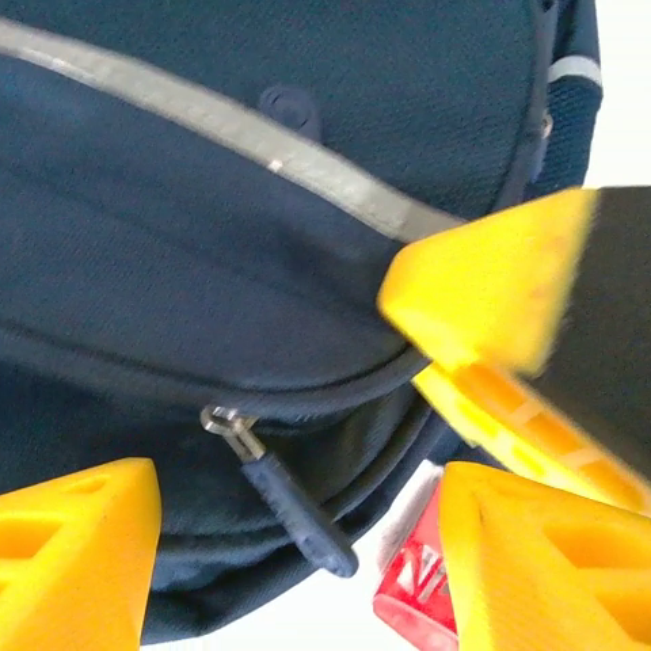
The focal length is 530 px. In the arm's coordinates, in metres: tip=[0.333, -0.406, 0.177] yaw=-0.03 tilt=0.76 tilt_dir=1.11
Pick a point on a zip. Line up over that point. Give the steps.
Zip: pixel (319, 539)
Going straight down, the gripper lands at: (288, 483)
Error right in the image ~ 0.007 m
Error up in the image ~ -0.011 m
Image right, in the arm's axes = (cos(yaw), sin(yaw)) = (cos(-0.03), sin(-0.03)) = (1.000, -0.030)
Image up, in the arm's axes = (-sin(yaw), cos(yaw)) = (0.030, 1.000)
Move = error right * image right + error up * image up = 0.007 * (1.000, -0.030) + (-0.011) * (0.030, 1.000) = (0.007, -0.011) m
Goal = tip + move = (0.333, -0.406) + (0.007, -0.011) = (0.340, -0.417) m
Distance to move = sqrt(0.007**2 + (-0.011)**2) = 0.013 m
Already lined up (within 0.02 m)? 0.013 < 0.02, so yes
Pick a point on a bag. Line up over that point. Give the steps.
Bag: pixel (117, 244)
Going straight down, the gripper lands at: (288, 483)
Error right in the image ~ -0.033 m
Error up in the image ~ 0.042 m
Image right, in the arm's axes = (cos(yaw), sin(yaw)) = (cos(-0.03), sin(-0.03)) = (1.000, -0.030)
Image up, in the arm's axes = (-sin(yaw), cos(yaw)) = (0.030, 1.000)
Move = error right * image right + error up * image up = -0.033 * (1.000, -0.030) + 0.042 * (0.030, 1.000) = (-0.032, 0.043) m
Goal = tip + move = (0.333, -0.406) + (-0.032, 0.043) = (0.301, -0.363) m
Distance to move = sqrt((-0.032)**2 + 0.043**2) = 0.054 m
Already lined up (within 0.02 m)? 0.054 >= 0.02, so no
